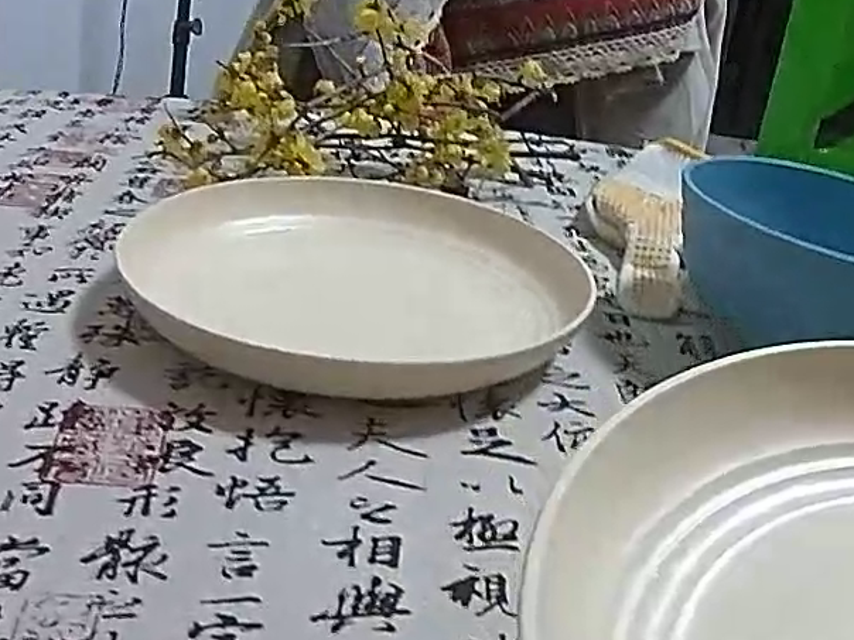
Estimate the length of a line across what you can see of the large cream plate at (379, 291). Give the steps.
Physical size ≈ 19.5 cm
Edges: (117, 268), (591, 308)
Size in pixels = √((591 - 117)² + (308 - 268)²) = 476 px
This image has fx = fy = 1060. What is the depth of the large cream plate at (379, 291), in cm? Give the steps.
Depth = focal length · physical size / size in pixels = 1060 · 19.5 / 476 = 43.4 cm
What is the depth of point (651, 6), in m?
1.15
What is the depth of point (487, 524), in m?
0.32
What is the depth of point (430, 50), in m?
1.05
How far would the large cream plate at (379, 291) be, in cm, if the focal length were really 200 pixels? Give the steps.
Depth = focal length · physical size / size in pixels = 200 · 19.5 / 476 = 8.2 cm
